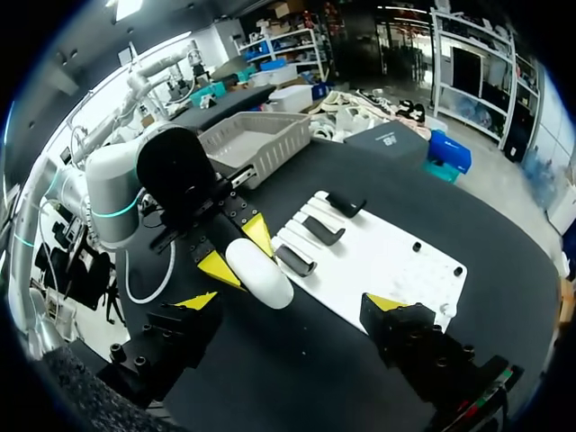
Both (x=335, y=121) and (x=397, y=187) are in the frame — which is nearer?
(x=397, y=187)

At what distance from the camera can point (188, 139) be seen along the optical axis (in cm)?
13.9

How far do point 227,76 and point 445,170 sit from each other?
12.749 ft

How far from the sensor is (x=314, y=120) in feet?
3.30

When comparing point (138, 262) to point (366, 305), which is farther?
point (138, 262)

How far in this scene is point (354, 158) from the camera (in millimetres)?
398

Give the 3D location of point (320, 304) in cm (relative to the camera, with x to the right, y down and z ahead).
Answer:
(3.9, 10.6, 23.8)

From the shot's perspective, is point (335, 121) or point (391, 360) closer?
point (391, 360)

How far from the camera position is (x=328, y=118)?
954 mm

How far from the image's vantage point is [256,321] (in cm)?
24.3

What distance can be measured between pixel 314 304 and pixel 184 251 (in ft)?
0.95

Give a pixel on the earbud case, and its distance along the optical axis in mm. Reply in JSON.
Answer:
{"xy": [259, 273], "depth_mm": 110}

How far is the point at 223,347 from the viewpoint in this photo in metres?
0.23

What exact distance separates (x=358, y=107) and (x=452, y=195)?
797 mm

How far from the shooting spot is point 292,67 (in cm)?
194.0

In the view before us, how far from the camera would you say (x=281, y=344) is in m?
0.22

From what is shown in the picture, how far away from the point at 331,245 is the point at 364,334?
0.441ft

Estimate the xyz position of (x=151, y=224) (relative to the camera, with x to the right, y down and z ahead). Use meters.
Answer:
(-0.421, -0.004, 0.458)
